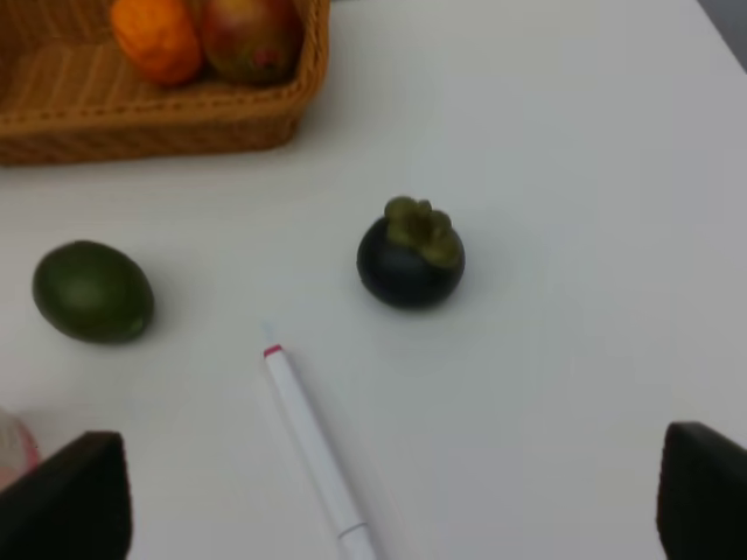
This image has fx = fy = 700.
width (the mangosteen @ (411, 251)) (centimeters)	5.8
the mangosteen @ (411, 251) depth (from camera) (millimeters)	379
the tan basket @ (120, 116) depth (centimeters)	44.3
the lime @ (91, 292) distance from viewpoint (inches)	15.1
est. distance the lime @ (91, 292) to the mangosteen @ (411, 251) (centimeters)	17.4
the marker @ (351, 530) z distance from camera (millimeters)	336
